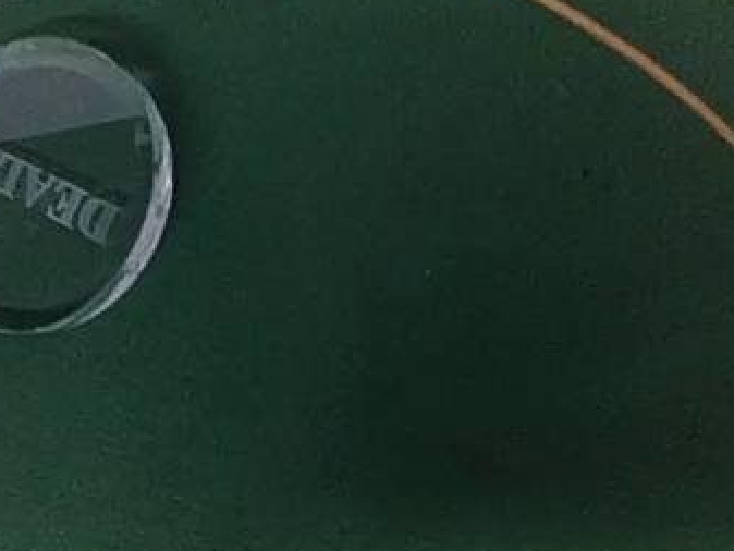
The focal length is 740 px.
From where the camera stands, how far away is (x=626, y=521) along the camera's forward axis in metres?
0.13

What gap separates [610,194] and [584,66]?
2.5 centimetres

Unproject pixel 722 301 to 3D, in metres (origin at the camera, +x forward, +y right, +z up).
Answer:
(0.130, 0.067, -0.004)

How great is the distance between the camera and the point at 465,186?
135 millimetres

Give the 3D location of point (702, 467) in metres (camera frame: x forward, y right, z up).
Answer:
(0.127, 0.064, -0.035)

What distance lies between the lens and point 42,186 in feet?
0.45

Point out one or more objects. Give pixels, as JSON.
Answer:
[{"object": "clear dealer disc", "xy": [38, 184]}]

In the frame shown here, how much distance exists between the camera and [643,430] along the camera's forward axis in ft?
0.42

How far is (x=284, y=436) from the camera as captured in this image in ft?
0.44

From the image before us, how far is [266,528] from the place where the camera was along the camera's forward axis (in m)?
0.13

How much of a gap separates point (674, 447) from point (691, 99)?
6.7 cm

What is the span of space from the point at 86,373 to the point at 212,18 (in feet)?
0.24

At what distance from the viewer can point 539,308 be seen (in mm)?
132

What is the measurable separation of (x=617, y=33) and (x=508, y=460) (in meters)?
0.08

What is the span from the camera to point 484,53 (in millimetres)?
137
